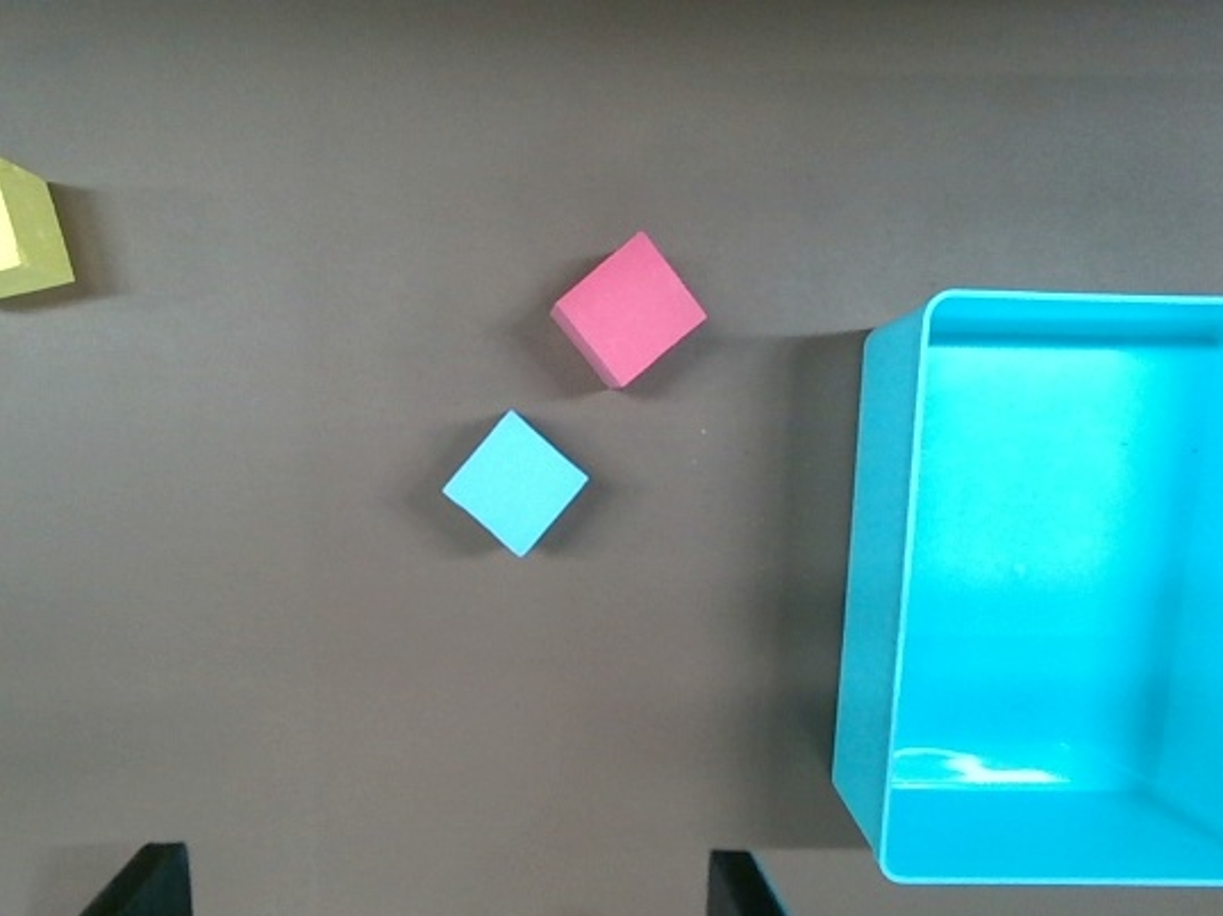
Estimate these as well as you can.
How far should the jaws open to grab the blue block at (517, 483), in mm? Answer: Roughly 59 millimeters
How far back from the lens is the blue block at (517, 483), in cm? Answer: Roughly 48.9 centimeters
